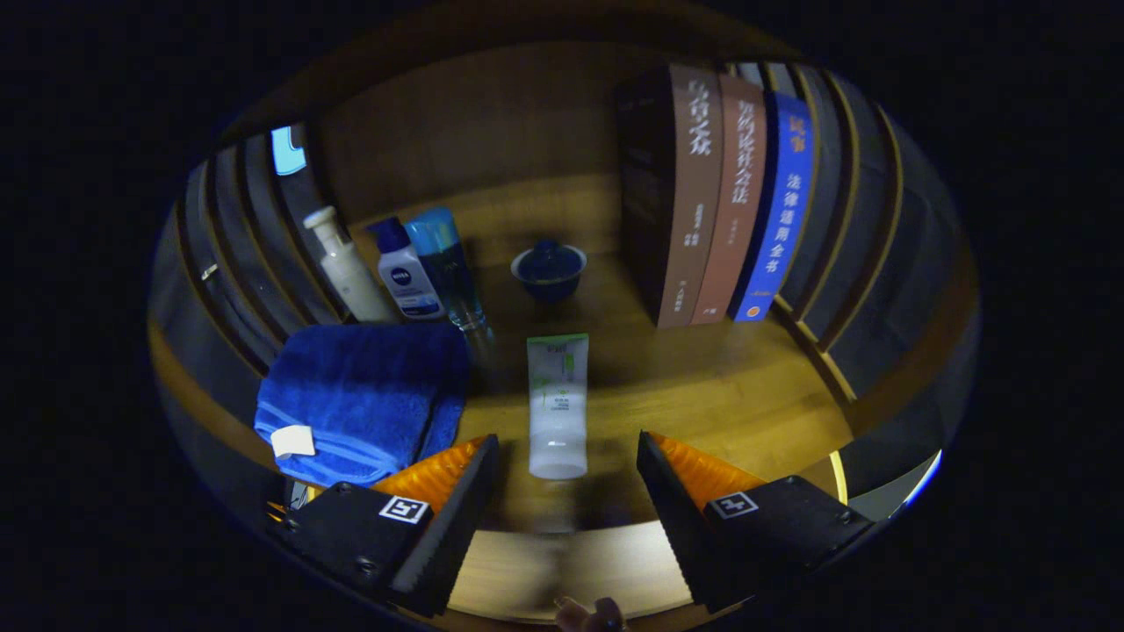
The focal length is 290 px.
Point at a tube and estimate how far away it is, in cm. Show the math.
Position in the image: (556, 413)
Endpoints: (529, 406), (586, 406)
Apparent span = 586 - 529 = 57 px
Actual span ≈ 4.1 cm
Depth = focal length · actual span / apparent span = 290 · 4.1 / 57 = 20.9 cm
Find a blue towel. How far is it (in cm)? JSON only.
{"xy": [364, 383], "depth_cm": 17.5}
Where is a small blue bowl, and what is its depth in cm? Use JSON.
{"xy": [548, 266], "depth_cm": 28.9}
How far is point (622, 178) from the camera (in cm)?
29.1
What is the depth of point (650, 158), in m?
0.184
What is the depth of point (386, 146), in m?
0.234
